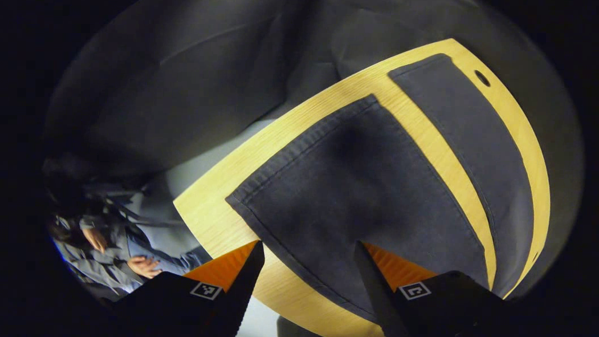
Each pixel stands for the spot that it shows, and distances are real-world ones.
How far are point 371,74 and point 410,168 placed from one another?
0.513 ft

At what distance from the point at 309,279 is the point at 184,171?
0.971 m

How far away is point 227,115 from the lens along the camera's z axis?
0.679 meters

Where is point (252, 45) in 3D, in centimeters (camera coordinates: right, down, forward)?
(-14.0, -39.4, 39.2)

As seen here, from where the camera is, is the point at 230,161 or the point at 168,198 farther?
the point at 168,198

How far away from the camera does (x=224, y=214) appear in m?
0.190

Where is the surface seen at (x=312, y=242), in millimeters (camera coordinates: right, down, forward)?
(13, 90, 180)

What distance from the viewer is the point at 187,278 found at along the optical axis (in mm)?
71

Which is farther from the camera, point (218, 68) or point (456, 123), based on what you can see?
point (218, 68)

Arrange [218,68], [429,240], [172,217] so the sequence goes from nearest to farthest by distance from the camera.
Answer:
[429,240] → [218,68] → [172,217]

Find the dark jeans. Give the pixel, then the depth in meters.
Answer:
(359, 188), 0.187 meters

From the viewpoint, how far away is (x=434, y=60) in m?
0.211

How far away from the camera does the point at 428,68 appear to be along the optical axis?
0.208m

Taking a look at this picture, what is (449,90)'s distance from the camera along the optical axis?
0.198 metres

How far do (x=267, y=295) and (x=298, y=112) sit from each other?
0.260 m

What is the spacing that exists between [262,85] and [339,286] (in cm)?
70.7

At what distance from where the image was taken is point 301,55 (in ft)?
1.887

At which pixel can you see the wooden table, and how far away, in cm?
(212, 216), 19.0 cm

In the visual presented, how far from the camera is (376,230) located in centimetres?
17.8
